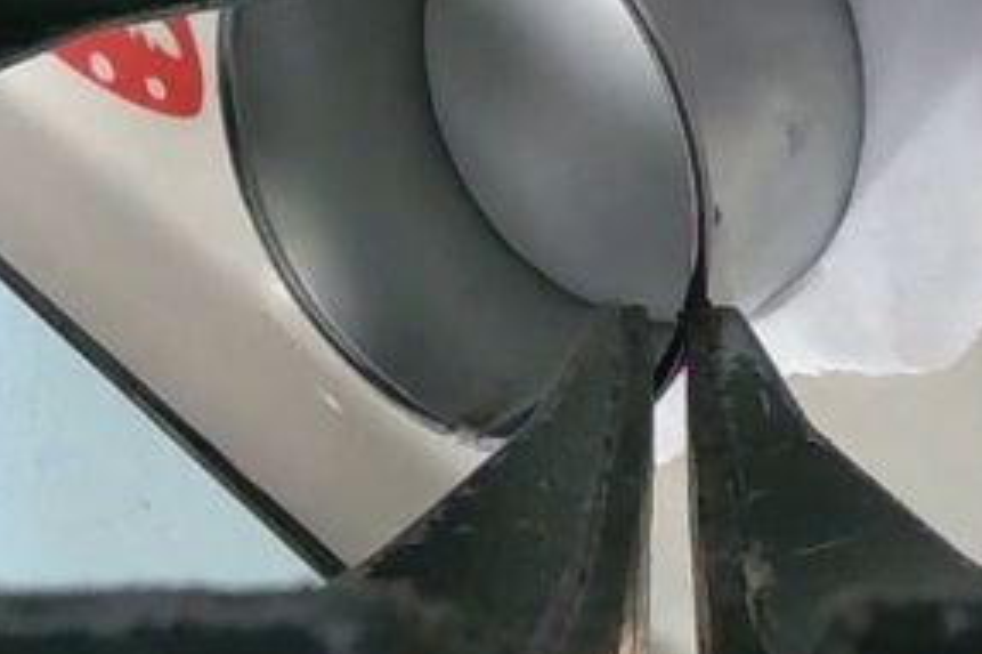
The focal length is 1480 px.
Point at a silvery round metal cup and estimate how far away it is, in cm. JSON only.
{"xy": [545, 114], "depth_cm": 18.2}
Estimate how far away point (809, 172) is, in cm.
16.2
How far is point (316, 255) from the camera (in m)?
0.186
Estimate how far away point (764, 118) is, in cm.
15.6
